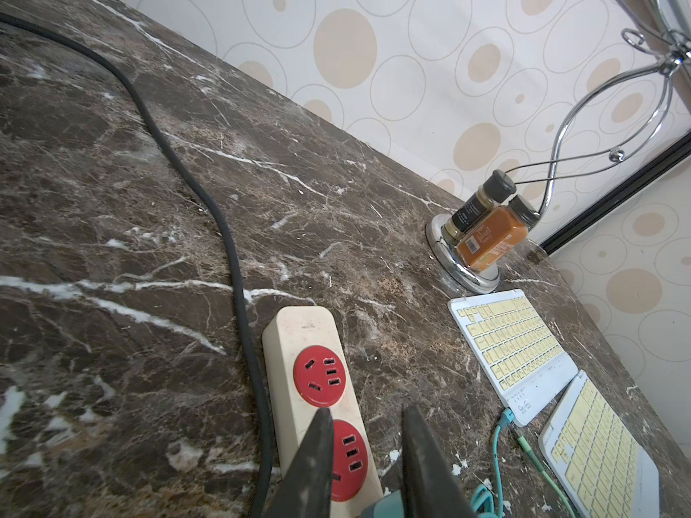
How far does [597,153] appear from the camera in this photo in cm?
62.1

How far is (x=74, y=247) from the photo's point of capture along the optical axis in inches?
7.53

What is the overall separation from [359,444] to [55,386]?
0.158 meters

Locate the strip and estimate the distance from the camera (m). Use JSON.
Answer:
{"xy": [304, 341], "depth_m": 0.199}

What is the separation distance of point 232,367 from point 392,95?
51.5 centimetres

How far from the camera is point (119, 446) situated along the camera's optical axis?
0.488 feet

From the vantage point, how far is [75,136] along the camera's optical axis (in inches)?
9.39

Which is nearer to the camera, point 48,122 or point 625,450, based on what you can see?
point 48,122

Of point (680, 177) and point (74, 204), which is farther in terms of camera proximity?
point (680, 177)

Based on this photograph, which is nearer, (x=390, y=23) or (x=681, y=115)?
(x=390, y=23)

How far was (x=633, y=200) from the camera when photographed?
2.308 feet

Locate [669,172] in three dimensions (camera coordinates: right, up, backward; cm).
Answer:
(79.3, 19.8, -65.2)

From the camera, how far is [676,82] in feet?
1.769

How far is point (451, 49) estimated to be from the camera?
1.600 ft

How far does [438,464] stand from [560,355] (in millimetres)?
506

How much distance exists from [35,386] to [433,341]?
0.972ft

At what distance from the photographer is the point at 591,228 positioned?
77.3 centimetres

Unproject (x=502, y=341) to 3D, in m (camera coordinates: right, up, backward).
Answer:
(0.211, -0.104, -0.376)
